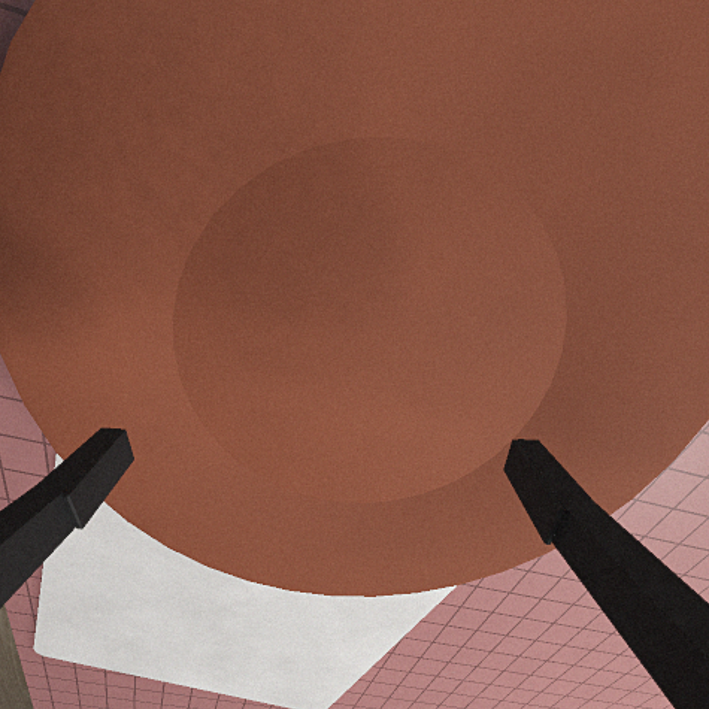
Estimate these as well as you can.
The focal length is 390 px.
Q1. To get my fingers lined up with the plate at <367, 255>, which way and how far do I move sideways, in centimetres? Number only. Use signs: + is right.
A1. +1.5

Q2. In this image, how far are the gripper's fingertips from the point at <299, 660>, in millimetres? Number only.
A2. 259

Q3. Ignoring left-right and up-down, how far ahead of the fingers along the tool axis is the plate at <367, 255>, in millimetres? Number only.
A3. 60

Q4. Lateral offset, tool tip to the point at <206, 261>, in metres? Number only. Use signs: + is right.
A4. -0.042

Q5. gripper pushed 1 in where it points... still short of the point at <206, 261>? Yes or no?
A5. yes

